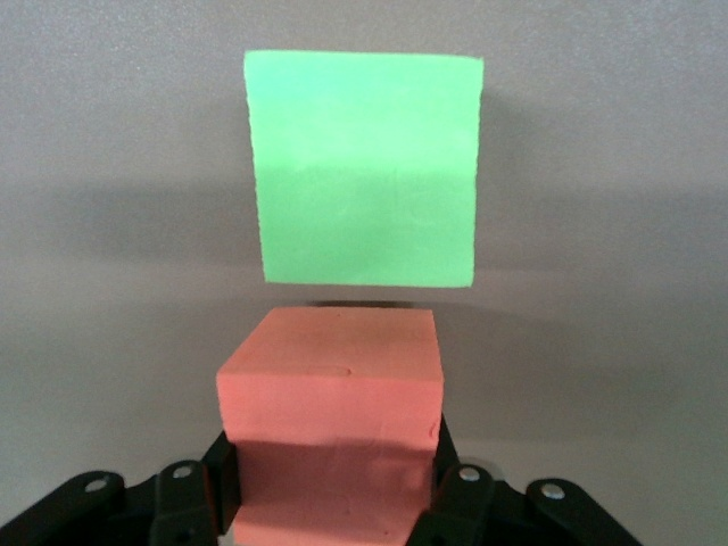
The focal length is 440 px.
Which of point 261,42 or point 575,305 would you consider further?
point 575,305

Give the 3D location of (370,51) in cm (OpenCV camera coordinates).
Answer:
(0.1, -8.0, 15.4)

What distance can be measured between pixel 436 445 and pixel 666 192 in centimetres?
13.0

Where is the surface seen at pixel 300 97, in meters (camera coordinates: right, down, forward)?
(-0.017, -0.046, 0.111)

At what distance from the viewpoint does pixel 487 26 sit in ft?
0.491

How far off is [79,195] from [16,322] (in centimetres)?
7.3

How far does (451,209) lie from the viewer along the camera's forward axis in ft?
0.389

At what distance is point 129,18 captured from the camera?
0.155 m

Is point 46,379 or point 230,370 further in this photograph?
point 46,379

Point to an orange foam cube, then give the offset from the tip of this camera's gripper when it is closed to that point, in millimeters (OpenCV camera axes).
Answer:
(331, 427), offset (1, -22, -45)

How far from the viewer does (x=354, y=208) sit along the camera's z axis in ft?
0.392

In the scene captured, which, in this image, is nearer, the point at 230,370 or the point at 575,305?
the point at 230,370

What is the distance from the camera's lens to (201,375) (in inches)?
8.08

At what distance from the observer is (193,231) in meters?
0.181

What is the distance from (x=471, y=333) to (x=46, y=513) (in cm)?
15.1

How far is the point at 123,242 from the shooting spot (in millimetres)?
185

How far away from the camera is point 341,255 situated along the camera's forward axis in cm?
12.4

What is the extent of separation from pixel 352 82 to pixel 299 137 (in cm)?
1.9
